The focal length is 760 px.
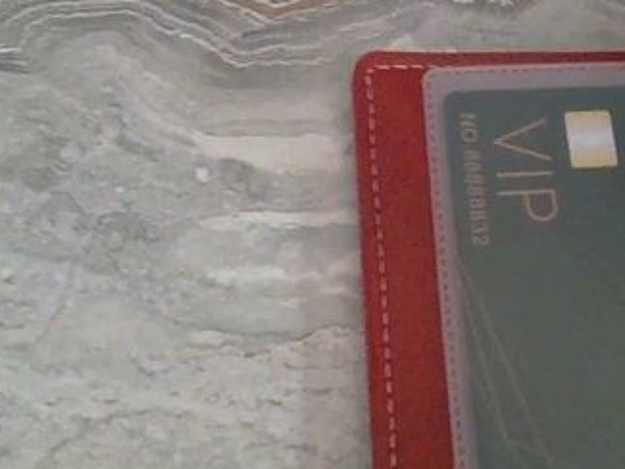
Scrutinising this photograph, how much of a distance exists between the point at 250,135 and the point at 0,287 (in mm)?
51

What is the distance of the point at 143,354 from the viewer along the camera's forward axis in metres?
0.134

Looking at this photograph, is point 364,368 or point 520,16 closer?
point 364,368

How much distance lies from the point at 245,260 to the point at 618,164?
0.225 feet

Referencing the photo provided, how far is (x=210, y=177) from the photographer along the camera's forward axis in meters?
0.144

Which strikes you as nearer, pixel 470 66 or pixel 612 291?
pixel 612 291

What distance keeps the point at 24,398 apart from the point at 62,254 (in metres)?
0.026

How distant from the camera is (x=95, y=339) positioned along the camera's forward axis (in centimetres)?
13.5

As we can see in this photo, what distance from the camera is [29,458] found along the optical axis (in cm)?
12.9

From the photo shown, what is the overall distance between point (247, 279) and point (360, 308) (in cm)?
2.1

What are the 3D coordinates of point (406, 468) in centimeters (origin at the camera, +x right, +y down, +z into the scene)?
(1.5, 3.8, 12.1)

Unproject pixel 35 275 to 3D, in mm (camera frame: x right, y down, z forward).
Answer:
(-48, 8, 140)

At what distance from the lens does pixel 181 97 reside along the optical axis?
14.9 centimetres

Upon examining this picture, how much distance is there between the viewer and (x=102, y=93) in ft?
0.494

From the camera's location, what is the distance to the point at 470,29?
0.493 ft

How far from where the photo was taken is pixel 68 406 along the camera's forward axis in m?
0.132

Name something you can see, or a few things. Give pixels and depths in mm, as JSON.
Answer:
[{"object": "dark credit card", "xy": [608, 358], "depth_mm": 119}, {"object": "red card holder", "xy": [402, 416], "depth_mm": 123}]

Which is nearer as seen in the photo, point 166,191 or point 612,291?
point 612,291
